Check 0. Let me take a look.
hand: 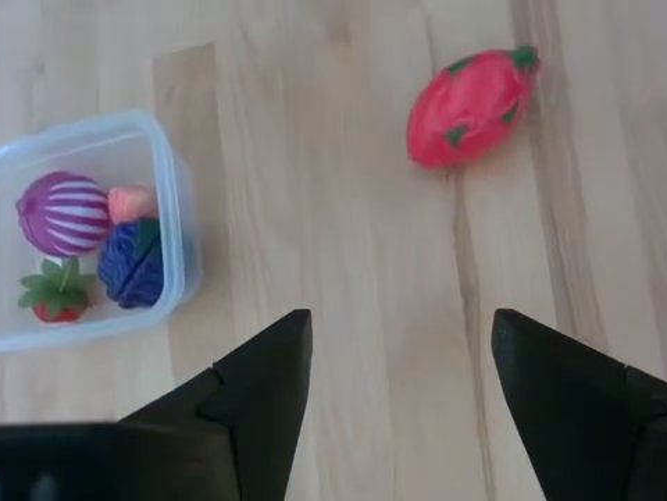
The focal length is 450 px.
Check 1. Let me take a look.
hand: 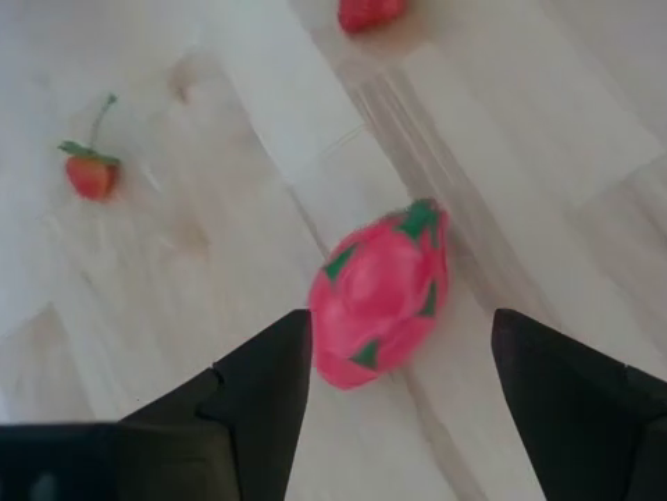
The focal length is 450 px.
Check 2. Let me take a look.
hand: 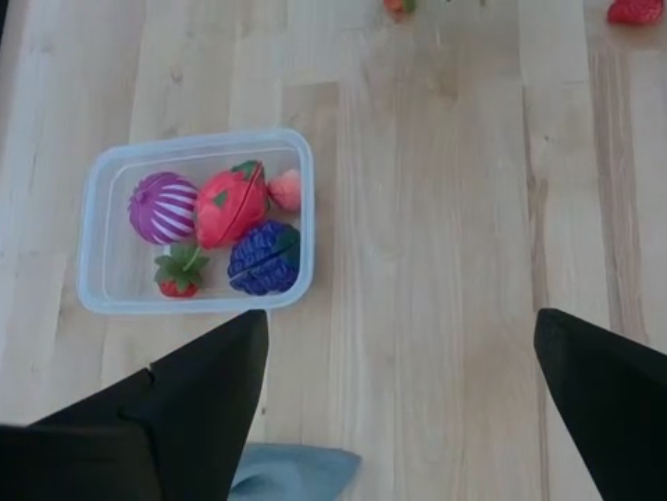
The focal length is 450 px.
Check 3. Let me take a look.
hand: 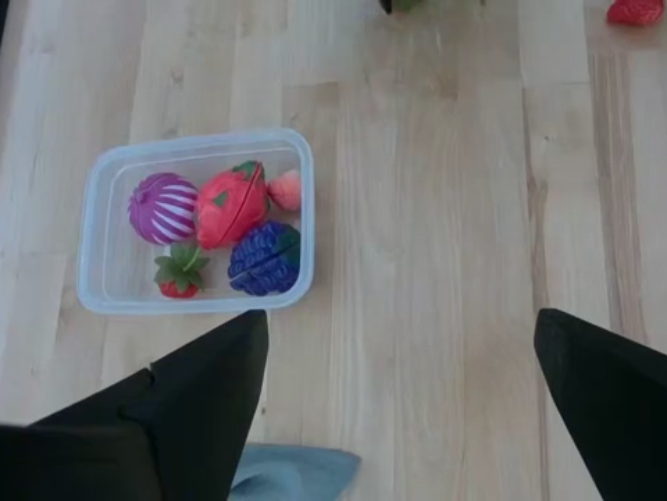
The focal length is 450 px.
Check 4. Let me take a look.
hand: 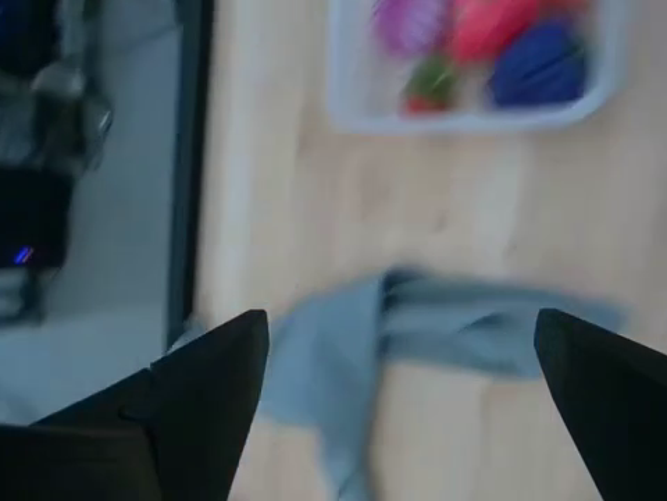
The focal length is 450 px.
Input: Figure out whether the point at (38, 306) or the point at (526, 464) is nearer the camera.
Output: point at (526, 464)
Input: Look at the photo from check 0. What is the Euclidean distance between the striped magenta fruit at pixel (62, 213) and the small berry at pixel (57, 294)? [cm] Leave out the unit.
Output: 5.2
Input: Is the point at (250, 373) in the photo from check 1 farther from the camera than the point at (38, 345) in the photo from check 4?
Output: nope
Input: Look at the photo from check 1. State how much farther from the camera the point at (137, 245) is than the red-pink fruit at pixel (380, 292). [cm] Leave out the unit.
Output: 9.1
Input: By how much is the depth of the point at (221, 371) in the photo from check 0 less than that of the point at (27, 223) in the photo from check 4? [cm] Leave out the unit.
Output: 209.2
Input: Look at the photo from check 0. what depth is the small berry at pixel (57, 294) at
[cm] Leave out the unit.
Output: 29.4
